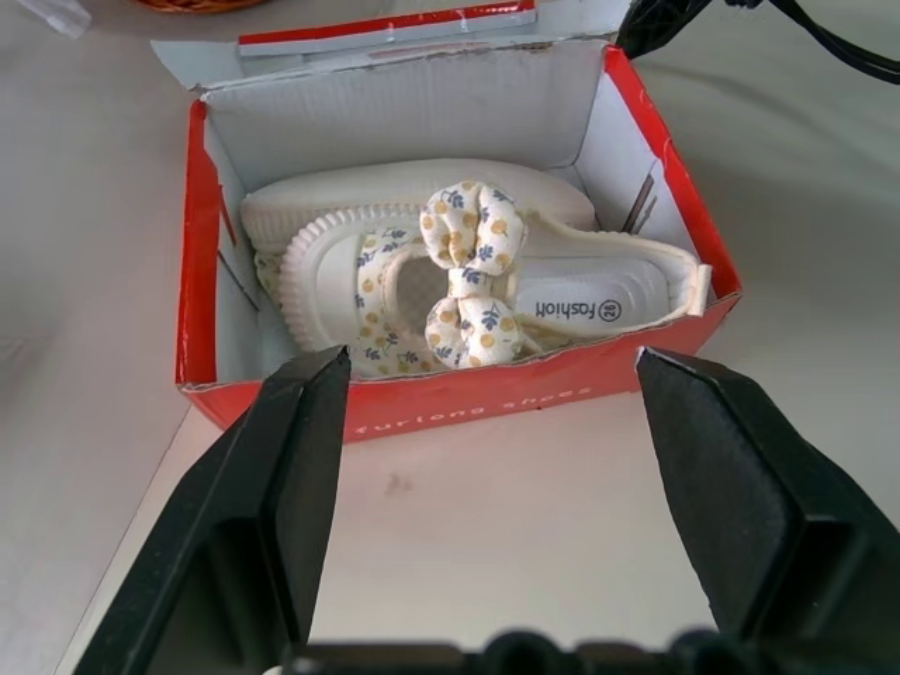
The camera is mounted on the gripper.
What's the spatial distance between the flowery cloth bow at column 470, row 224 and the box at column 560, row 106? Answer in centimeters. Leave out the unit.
12.4
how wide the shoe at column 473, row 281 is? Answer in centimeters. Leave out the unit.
6.0
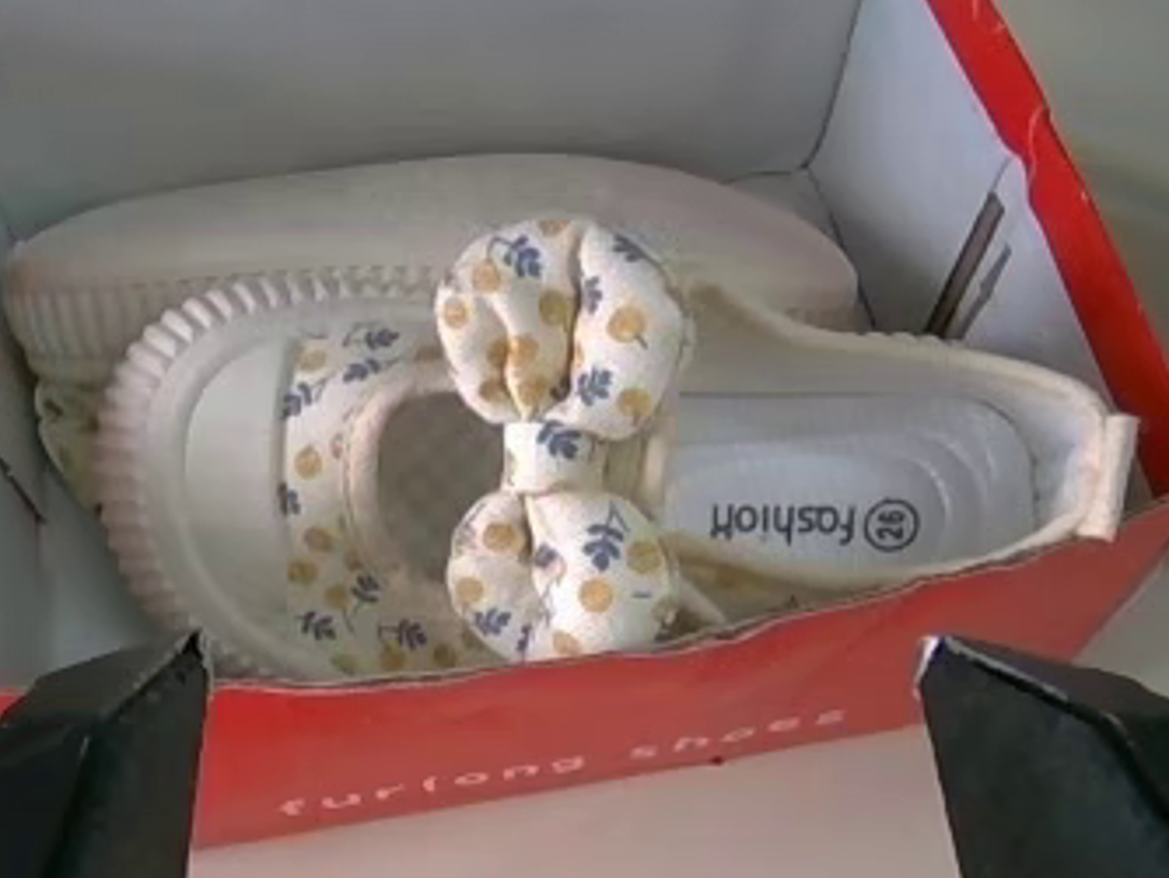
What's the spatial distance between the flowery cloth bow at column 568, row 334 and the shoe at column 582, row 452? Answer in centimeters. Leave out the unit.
1.7
